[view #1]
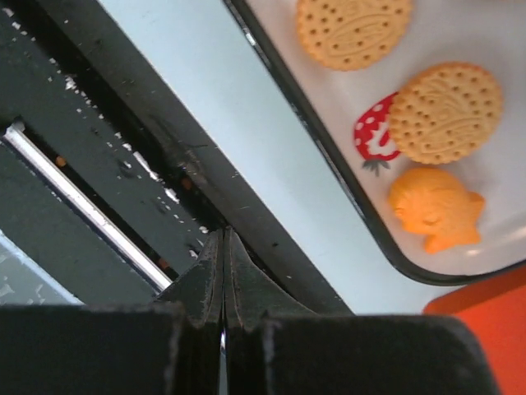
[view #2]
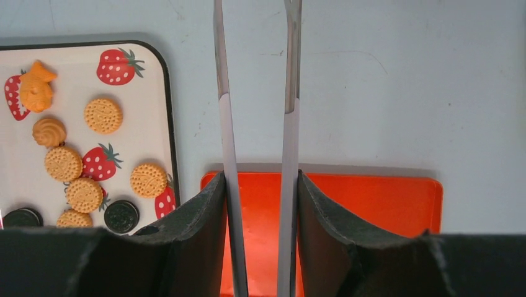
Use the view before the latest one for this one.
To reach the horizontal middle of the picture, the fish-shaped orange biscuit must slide left.
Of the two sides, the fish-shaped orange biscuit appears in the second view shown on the left.
